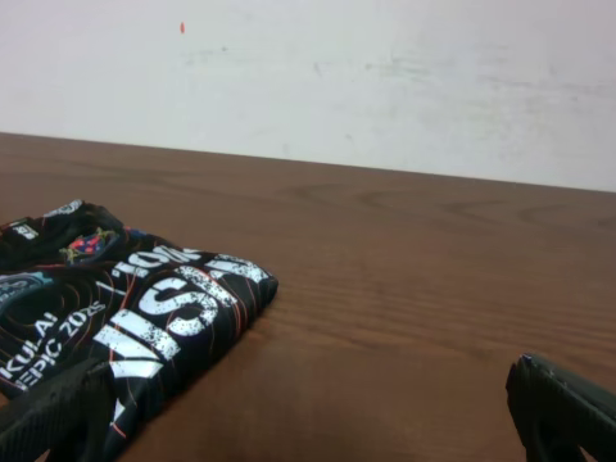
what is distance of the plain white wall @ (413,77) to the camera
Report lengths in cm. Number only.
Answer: 54.4
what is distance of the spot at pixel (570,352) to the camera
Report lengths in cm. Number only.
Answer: 33.1
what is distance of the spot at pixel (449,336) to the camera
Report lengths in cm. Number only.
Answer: 33.6
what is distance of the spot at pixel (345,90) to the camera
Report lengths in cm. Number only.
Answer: 55.9
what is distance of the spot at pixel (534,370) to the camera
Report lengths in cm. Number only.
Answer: 8.6
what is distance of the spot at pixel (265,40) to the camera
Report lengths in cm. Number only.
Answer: 53.6
